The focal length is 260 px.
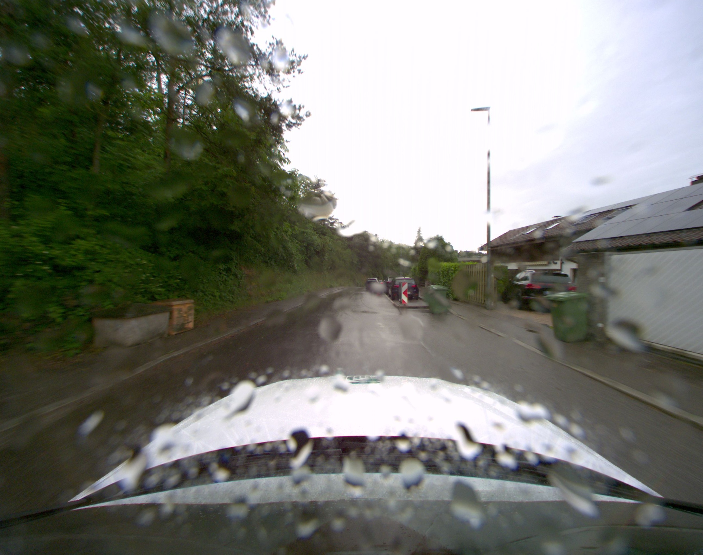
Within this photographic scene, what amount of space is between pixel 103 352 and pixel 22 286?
6.19ft

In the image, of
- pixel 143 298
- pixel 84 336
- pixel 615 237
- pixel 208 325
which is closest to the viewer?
pixel 84 336

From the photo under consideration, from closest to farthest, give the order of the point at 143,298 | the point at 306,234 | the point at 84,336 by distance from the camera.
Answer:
the point at 84,336
the point at 143,298
the point at 306,234

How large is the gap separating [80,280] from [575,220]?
24560mm

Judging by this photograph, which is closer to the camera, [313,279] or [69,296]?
[69,296]

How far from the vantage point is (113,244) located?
21.2 feet

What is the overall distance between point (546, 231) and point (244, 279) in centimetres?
2052

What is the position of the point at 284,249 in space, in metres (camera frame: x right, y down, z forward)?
(-5.20, -1.88, 18.96)

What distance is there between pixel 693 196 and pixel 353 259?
2122 inches

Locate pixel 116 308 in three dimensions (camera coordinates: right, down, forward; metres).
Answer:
(-5.19, 0.69, 5.69)

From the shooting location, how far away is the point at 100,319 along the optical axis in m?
5.36

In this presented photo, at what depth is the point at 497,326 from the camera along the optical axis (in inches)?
296

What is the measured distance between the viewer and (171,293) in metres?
8.03

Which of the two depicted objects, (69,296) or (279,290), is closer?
(69,296)

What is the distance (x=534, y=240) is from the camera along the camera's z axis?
63.6ft

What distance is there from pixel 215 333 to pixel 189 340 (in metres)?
0.79

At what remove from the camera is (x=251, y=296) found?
13.3 m

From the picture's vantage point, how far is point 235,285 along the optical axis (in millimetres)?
11941

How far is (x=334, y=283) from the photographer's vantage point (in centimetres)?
3977

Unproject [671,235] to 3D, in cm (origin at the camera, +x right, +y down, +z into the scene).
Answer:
(1158, -146, 968)

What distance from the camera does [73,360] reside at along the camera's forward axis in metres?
4.63

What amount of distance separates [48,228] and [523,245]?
2609 cm

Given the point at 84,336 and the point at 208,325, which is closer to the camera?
the point at 84,336
